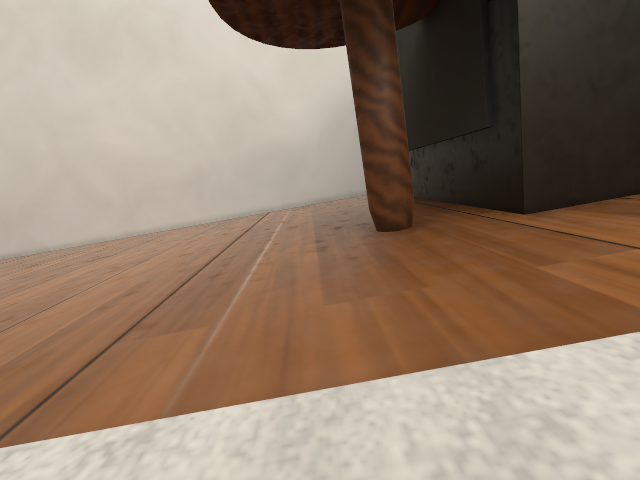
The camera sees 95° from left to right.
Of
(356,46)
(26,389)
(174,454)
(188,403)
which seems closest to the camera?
(174,454)

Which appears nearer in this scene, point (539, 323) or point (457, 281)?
point (539, 323)

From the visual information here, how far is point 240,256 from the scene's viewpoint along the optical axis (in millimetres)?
659

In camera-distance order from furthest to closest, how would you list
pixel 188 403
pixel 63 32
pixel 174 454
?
pixel 63 32 > pixel 188 403 > pixel 174 454

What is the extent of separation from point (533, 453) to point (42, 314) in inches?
25.87

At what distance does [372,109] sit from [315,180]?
1.085m

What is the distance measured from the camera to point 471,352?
210 mm

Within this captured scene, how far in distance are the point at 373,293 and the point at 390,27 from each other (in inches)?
20.27

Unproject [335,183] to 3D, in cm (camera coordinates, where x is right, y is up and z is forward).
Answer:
(8.7, 31.8, 166.2)

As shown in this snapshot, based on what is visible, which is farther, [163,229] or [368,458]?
[163,229]

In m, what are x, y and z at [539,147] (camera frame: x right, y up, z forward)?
(0.410, 0.173, 0.552)

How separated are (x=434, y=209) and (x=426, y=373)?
27.93 inches

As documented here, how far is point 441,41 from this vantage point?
0.735m

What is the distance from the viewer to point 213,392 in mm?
216

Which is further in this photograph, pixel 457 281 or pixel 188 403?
pixel 457 281

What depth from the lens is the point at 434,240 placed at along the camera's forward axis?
51.1 cm

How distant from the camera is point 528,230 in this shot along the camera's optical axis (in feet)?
1.549

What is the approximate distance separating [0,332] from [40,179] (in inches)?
64.00

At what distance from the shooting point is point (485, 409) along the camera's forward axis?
144 millimetres

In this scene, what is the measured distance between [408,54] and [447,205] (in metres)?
0.513

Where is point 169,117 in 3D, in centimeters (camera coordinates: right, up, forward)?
(-79.5, 64.7, 155.9)

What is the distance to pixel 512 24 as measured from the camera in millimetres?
521

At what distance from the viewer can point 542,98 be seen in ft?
1.753
